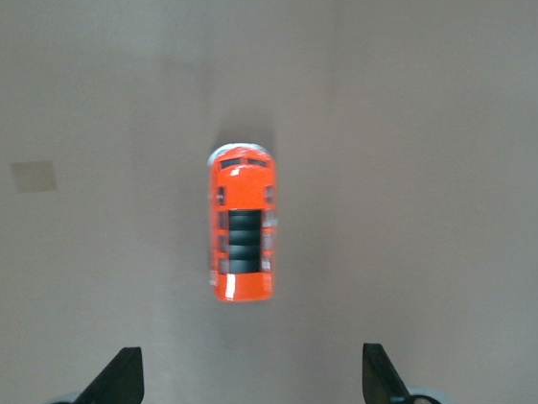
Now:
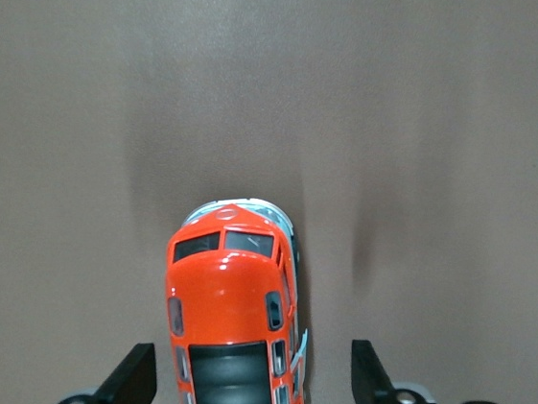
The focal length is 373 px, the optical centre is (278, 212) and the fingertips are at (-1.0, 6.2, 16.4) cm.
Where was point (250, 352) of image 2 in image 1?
[255, 214]
